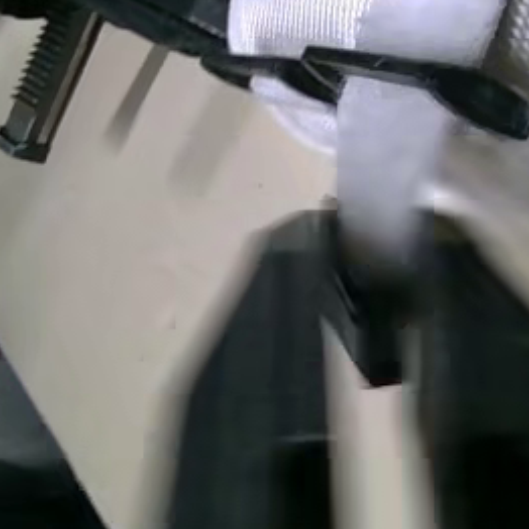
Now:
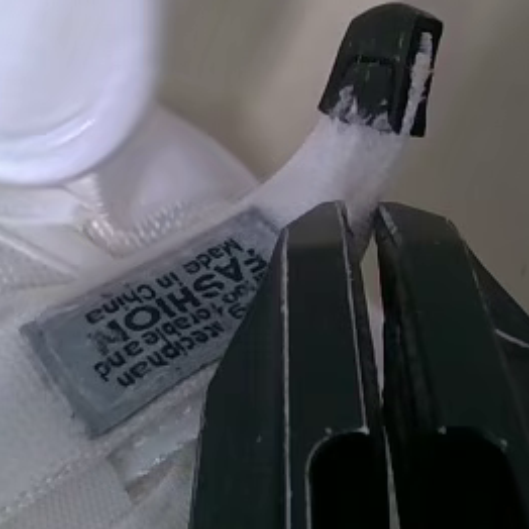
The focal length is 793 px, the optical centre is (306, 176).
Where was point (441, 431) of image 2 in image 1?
on the gripper
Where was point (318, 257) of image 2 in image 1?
on the gripper
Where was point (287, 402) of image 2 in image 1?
on the gripper
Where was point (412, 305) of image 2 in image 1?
on the gripper
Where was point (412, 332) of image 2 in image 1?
on the gripper
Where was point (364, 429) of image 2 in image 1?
on the gripper
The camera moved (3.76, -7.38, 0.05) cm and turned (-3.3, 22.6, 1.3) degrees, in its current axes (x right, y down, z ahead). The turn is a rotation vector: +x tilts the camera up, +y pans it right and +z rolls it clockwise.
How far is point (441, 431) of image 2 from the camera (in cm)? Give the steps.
Match in image 1: it moves with the camera, so can't triangulate
Estimated depth: about 6.2 cm
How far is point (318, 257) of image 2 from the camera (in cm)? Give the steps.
Match in image 1: it moves with the camera, so can't triangulate
Estimated depth: about 8.2 cm
